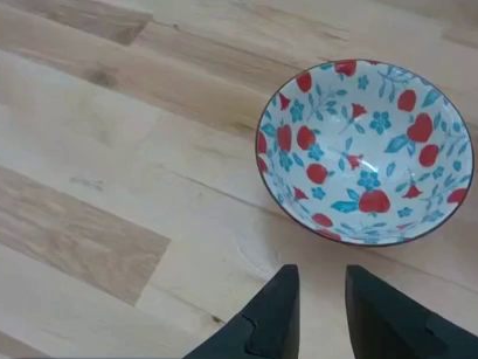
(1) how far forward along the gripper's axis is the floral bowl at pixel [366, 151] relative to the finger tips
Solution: Roughly 16.0 cm
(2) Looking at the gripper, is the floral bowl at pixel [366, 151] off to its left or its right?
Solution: Right
